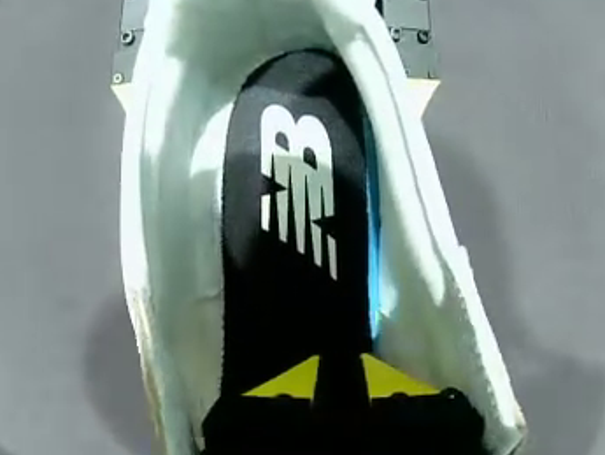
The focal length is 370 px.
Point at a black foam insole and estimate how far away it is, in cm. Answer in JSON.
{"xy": [295, 195], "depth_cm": 12.5}
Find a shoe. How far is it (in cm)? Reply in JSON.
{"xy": [288, 236], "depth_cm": 12.6}
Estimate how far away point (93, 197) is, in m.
0.160
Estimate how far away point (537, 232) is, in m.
0.181
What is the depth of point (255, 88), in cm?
12.3
